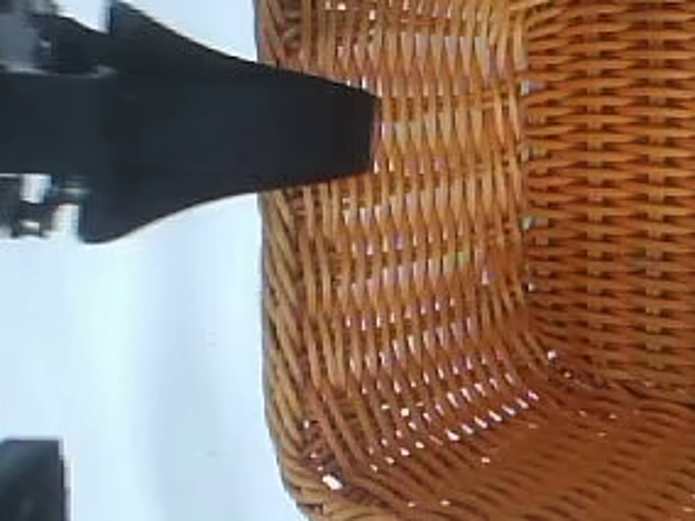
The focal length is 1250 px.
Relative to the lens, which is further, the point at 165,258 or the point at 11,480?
the point at 165,258

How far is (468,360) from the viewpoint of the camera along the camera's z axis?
371 millimetres

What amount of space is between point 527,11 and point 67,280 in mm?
348

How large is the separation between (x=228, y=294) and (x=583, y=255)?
20.4 cm

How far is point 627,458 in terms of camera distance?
1.034ft

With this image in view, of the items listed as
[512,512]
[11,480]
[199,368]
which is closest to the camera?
[11,480]

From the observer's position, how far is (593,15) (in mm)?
349

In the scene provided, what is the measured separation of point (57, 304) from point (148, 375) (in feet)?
0.312

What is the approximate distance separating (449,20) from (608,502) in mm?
150

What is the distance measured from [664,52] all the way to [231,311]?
0.819 feet

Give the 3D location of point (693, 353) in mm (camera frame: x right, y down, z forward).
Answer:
(93, 25, 330)

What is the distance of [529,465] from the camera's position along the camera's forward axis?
0.324 metres

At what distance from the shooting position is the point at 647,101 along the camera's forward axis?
336 millimetres

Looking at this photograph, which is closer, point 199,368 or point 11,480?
point 11,480

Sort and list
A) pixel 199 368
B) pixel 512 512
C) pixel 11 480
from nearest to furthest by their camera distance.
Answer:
pixel 11 480 → pixel 512 512 → pixel 199 368

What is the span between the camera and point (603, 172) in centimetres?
35.2

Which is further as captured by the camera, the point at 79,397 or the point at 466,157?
the point at 79,397

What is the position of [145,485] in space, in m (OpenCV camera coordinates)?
(-0.091, 0.102, 0.595)

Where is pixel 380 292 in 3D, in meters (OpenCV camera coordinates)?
(0.009, 0.009, 0.356)

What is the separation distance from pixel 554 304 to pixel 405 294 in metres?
0.047

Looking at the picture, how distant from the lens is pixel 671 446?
31.6 cm

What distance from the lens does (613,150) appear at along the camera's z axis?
34.7 centimetres

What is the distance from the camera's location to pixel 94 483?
636 millimetres
